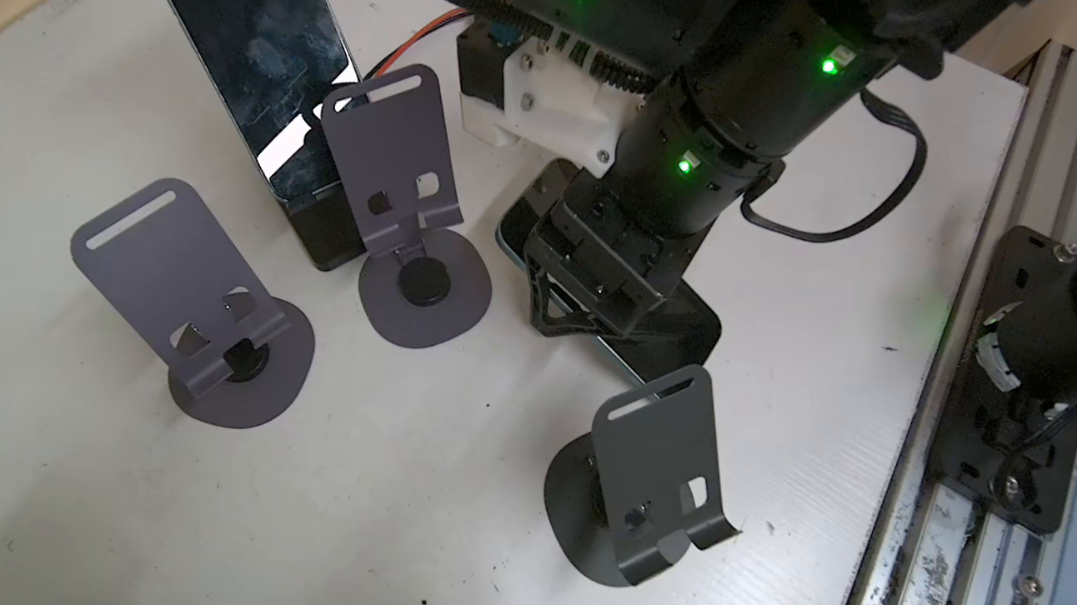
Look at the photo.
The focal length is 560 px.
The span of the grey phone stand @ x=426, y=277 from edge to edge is 2.3 in.
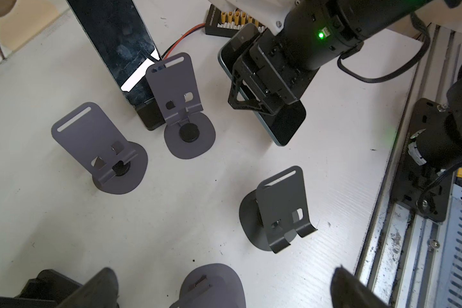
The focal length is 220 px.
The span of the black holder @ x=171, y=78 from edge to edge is 2.3 in.
